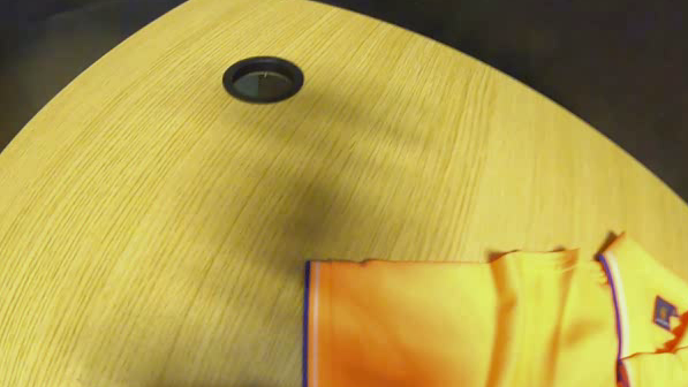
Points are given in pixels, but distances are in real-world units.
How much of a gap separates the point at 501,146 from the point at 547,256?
99 millimetres

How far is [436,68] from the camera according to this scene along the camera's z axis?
29.8 cm

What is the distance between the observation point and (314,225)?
7.64 inches

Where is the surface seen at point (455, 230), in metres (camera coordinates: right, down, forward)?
(0.066, 0.023, 0.210)

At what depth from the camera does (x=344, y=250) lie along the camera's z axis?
7.46 inches

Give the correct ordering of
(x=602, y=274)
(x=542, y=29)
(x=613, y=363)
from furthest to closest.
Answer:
1. (x=542, y=29)
2. (x=602, y=274)
3. (x=613, y=363)

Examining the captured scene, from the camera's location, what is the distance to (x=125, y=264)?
162mm

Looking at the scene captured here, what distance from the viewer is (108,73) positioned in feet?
0.76

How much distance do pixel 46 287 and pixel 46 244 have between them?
2.8 centimetres

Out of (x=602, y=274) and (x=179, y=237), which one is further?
(x=602, y=274)

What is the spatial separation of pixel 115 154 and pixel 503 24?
33.0 centimetres

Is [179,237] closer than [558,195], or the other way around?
[179,237]

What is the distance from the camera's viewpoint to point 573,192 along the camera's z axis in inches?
10.02

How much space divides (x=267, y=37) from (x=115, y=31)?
22.2 cm

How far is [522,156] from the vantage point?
26.1 cm

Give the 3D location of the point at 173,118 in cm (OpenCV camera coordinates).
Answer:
(-10.8, -6.0, 21.7)

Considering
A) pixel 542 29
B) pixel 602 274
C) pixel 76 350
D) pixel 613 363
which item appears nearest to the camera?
pixel 76 350

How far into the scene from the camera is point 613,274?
0.21 metres

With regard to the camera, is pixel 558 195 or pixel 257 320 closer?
pixel 257 320

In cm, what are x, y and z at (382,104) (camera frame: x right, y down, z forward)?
(2.6, -7.3, 25.7)

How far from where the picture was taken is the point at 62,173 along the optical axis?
0.18 meters

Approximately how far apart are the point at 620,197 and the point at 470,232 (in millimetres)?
186

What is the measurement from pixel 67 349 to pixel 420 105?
0.28 metres
